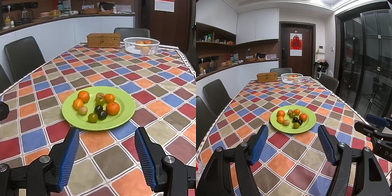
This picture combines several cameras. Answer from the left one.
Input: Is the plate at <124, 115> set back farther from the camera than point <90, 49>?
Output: No.
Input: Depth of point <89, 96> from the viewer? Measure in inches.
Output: It's about 18.9in away.
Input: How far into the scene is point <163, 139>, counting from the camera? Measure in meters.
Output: Approximately 0.339m.
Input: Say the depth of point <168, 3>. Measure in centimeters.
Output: 187.0cm.
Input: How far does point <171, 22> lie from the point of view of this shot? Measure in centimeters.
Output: 202.9cm.
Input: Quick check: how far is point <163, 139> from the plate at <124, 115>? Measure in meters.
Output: Straight line: 0.128m.
